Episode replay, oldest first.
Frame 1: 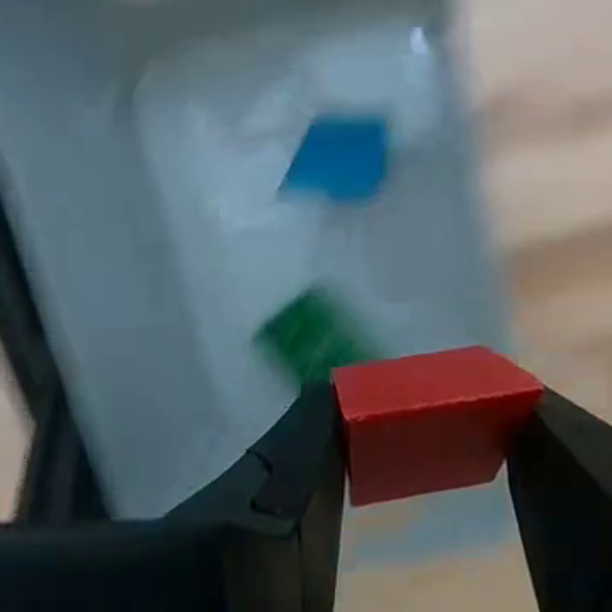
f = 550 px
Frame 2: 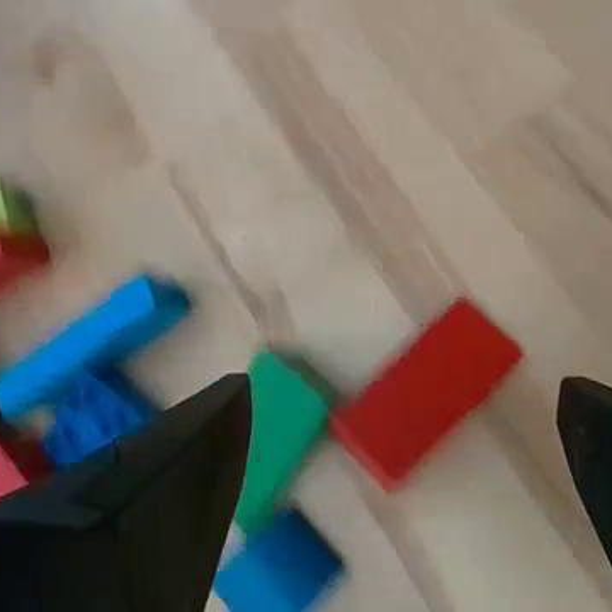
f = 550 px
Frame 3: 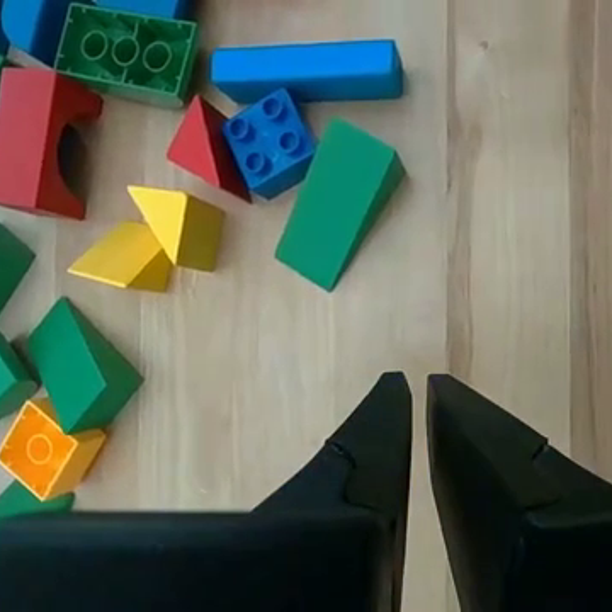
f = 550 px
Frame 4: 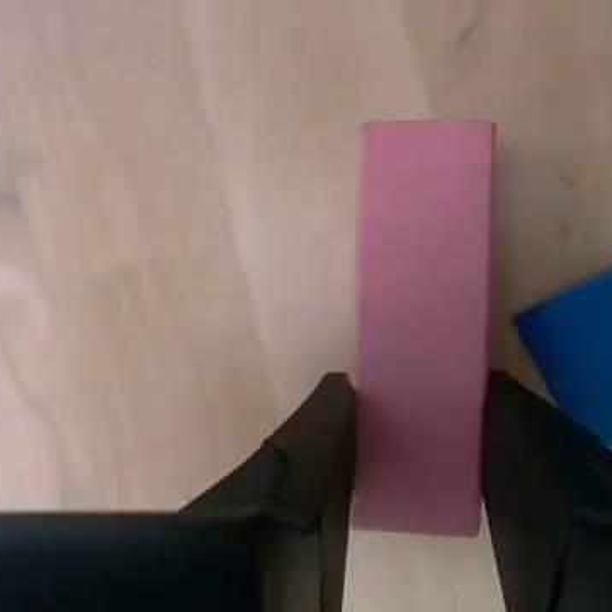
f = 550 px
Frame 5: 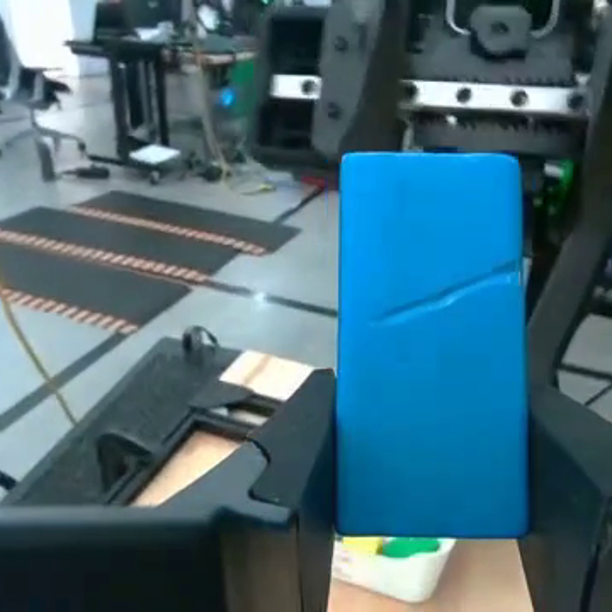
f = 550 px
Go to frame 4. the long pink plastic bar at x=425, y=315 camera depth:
90 millimeters
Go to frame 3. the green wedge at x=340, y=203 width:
32 millimeters
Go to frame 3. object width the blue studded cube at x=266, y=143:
34 millimeters
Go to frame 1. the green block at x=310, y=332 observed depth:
240 millimeters
